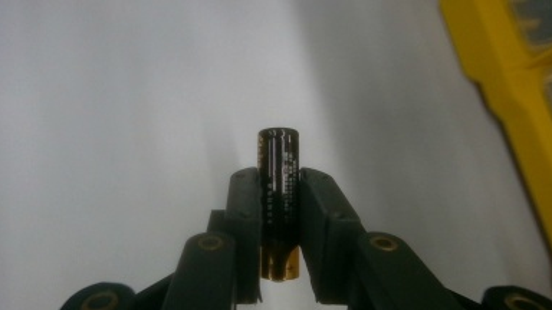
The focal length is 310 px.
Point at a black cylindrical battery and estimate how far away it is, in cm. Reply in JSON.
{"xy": [278, 139], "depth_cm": 8.8}
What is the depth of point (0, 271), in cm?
13.8
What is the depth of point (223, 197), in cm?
15.2
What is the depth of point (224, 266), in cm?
6.2
